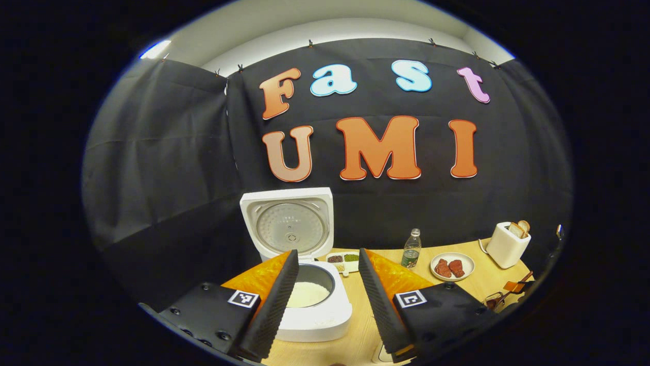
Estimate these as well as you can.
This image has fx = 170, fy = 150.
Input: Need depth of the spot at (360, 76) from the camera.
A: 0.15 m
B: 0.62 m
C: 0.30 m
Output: B: 0.62 m
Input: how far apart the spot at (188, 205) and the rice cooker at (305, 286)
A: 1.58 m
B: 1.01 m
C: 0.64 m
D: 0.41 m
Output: C: 0.64 m
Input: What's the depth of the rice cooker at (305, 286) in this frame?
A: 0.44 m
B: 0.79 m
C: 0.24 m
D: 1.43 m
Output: A: 0.44 m
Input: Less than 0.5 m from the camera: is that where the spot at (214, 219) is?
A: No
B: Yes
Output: A: No
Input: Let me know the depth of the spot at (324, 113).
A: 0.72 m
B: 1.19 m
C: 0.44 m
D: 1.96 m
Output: A: 0.72 m
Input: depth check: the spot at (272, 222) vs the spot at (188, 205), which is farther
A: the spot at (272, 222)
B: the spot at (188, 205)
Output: B: the spot at (188, 205)
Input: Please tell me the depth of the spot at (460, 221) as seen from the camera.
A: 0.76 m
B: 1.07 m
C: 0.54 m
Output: C: 0.54 m
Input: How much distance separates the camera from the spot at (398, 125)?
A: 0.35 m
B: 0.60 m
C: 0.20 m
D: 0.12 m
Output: B: 0.60 m
